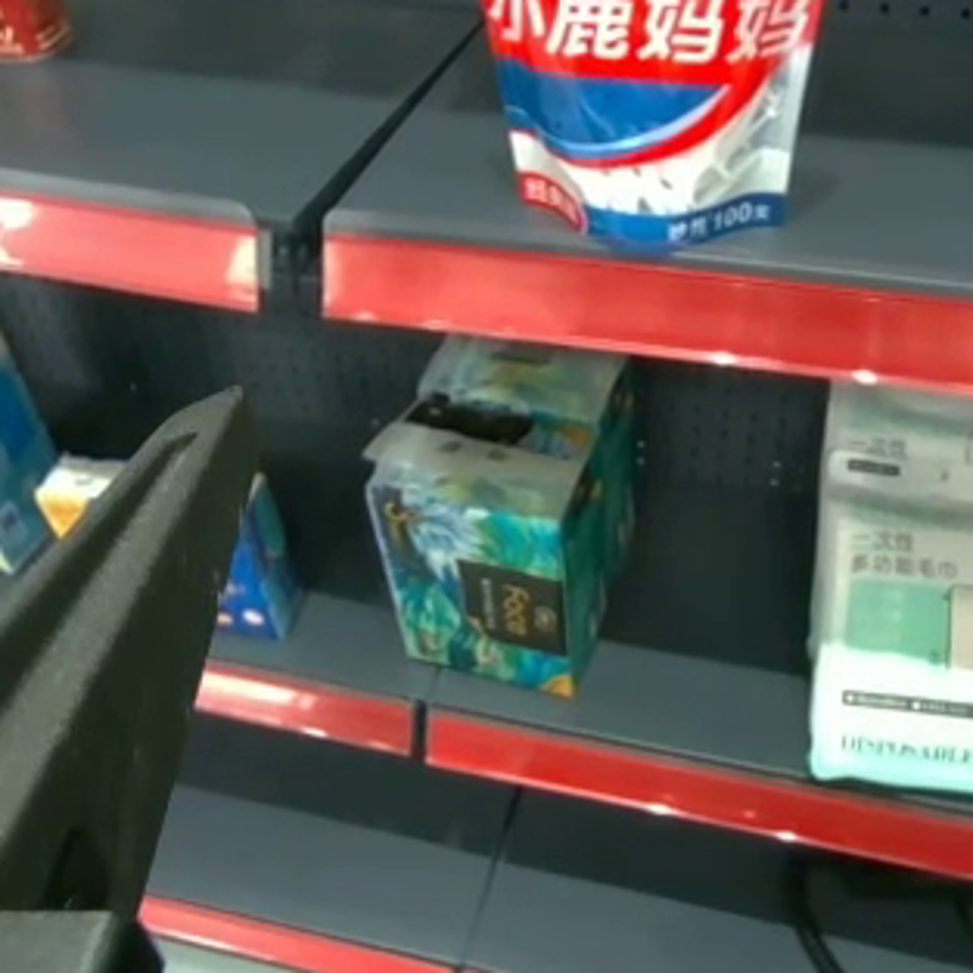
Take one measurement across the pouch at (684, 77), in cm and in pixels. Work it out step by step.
True size ≈ 12.8 cm
Edge pixels: (498, 77), (806, 77)
Size in the image = 806 − 498 = 308 px
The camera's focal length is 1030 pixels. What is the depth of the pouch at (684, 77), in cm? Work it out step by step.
Depth = focal length × true size / size in the image = 1030 × 12.8 / 308 = 42.8 cm
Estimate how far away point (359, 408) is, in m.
0.88
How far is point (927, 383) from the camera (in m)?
0.44
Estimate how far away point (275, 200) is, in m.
0.47
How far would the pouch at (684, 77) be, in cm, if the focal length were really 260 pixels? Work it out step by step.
Depth = focal length × true size / size in the image = 260 × 12.8 / 308 = 10.8 cm
